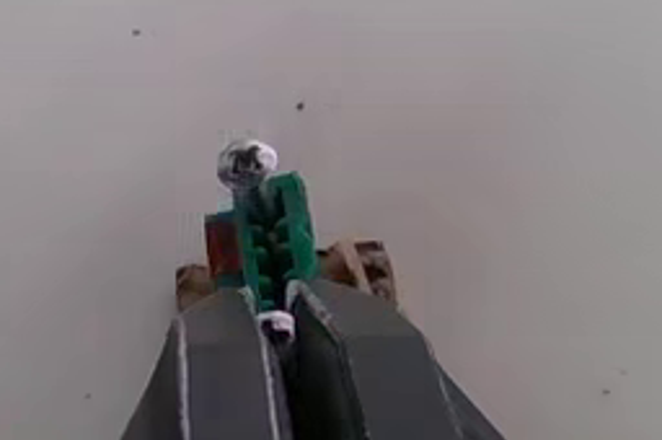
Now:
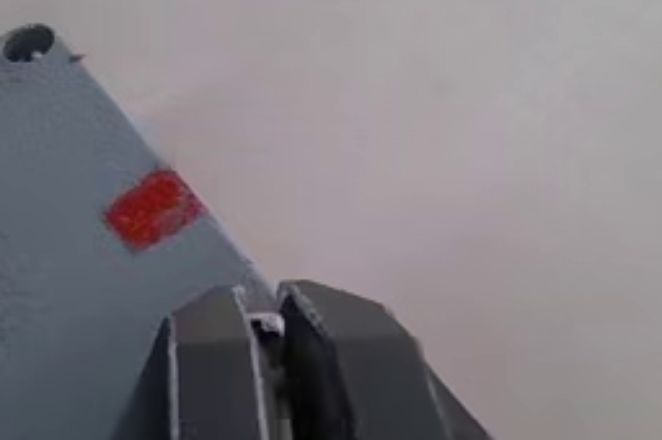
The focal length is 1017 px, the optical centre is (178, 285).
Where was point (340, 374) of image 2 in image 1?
on the gripper
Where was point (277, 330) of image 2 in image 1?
on the gripper
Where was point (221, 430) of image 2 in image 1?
on the gripper
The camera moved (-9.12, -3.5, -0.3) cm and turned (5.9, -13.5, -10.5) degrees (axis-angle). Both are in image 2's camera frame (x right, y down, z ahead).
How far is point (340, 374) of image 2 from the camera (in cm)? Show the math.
In image 1: it moves with the camera, so can't triangulate
Estimated depth ≈ 7.5 cm
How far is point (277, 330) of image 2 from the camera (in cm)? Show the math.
In image 1: it moves with the camera, so can't triangulate
Estimated depth ≈ 9.0 cm
